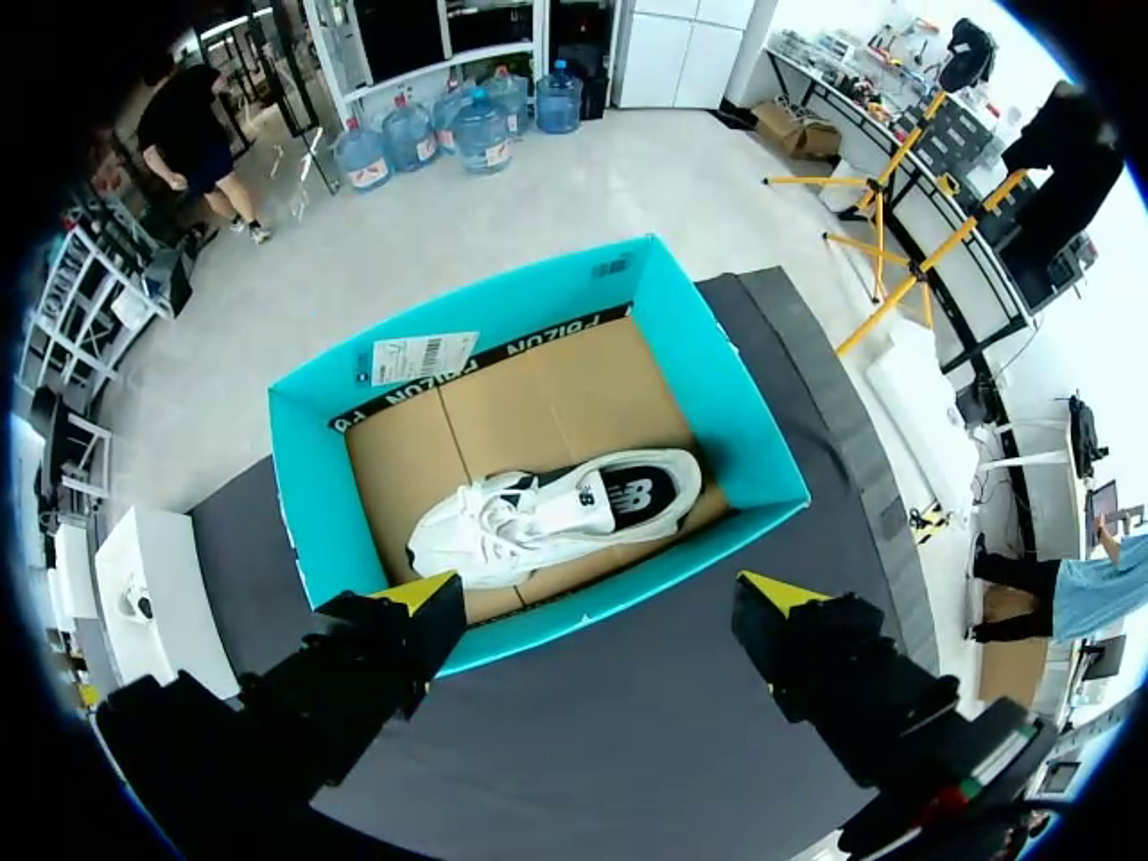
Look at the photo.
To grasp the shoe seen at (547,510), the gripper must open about 3.1 in.
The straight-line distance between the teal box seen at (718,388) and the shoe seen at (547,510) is 7.4 in.
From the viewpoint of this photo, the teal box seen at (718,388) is 13.2 in away.
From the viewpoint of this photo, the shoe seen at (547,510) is 12.1 in away.
